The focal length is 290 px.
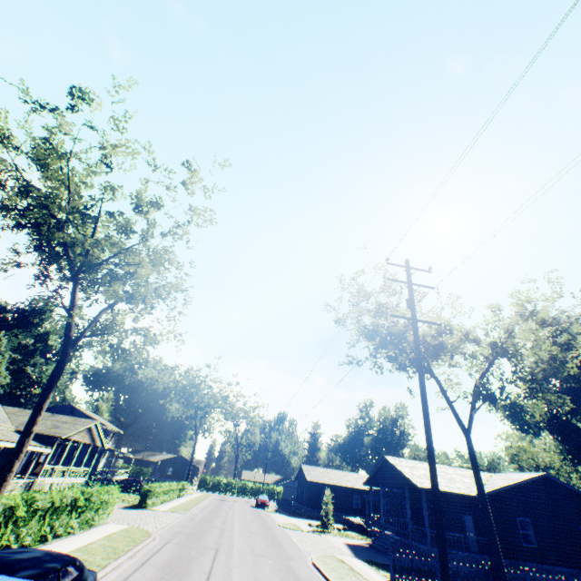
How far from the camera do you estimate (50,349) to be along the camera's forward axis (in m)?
59.6

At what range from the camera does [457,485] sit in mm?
22438

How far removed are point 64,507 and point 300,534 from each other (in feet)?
64.5

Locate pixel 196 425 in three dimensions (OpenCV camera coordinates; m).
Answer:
(-18.67, 26.79, 57.72)

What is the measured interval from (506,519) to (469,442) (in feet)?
32.0

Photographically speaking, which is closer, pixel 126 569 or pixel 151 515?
pixel 126 569

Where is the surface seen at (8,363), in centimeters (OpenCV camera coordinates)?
(-4909, 1273, 5059)

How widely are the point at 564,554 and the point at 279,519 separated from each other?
25.2 meters

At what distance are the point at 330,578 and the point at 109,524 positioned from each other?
43.6 feet

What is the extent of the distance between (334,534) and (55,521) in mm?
25817

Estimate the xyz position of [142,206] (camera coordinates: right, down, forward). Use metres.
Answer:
(-8.85, -5.00, 17.31)

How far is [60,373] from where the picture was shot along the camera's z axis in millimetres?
17172

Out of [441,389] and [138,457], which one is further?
[138,457]

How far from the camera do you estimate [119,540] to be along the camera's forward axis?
14.1 m

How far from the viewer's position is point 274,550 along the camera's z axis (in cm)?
1744

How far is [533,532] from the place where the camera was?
20.9 m

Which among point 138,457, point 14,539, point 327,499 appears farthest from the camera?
point 138,457

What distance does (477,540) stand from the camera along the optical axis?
20.2 metres

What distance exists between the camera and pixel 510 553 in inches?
788

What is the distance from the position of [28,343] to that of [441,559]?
2932 inches

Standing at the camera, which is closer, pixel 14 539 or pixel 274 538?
pixel 14 539

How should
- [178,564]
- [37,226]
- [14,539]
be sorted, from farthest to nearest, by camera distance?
[37,226], [178,564], [14,539]

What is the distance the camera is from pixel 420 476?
23.0 metres
